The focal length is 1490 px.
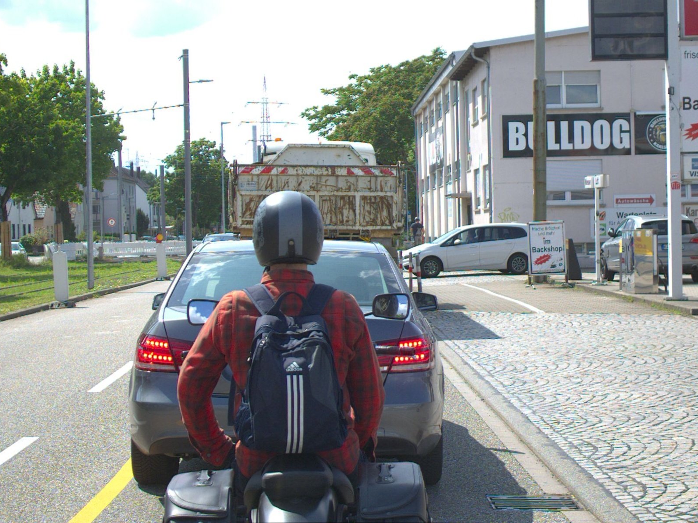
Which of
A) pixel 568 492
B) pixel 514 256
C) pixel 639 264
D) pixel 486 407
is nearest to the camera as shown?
pixel 568 492

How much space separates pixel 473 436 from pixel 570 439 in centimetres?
86

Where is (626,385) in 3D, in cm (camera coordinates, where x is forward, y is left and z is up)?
(1409, -261, -116)

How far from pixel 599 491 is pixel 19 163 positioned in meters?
66.6

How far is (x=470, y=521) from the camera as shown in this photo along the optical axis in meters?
7.98

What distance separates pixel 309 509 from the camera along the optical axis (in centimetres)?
449

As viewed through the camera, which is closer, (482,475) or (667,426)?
(482,475)

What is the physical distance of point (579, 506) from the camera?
847 centimetres

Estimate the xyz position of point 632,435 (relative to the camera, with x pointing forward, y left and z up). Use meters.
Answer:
(10.77, -2.04, -1.25)

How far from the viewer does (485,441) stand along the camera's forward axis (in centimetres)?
1104

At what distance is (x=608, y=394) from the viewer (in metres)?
13.5

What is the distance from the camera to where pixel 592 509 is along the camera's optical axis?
8435 millimetres

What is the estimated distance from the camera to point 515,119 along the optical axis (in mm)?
49519

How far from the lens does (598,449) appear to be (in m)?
10.2

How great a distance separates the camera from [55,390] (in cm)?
1443

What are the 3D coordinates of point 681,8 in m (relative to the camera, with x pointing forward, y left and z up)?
(25.31, -5.63, 4.27)

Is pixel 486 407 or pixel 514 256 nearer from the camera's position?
pixel 486 407

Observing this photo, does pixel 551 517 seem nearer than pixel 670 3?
Yes

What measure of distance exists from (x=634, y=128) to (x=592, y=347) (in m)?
32.4

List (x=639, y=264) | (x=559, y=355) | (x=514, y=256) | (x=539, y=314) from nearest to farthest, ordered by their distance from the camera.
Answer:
(x=559, y=355)
(x=539, y=314)
(x=639, y=264)
(x=514, y=256)

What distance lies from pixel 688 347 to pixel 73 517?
10839 mm

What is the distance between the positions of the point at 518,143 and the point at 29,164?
33802 mm

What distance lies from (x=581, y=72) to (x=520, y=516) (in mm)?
42707
